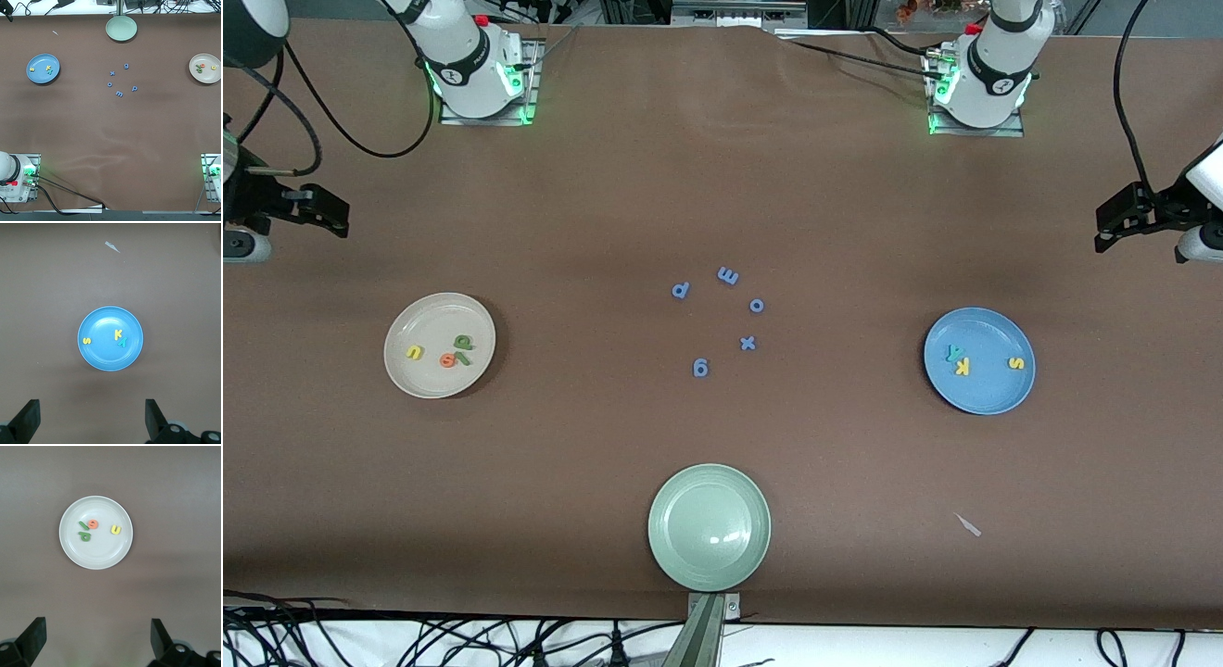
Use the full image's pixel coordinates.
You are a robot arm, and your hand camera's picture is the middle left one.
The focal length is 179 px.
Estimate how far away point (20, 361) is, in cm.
56.4
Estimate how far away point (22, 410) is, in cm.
12.8
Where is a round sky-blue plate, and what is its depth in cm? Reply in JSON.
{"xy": [103, 322], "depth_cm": 55.2}
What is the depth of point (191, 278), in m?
0.554
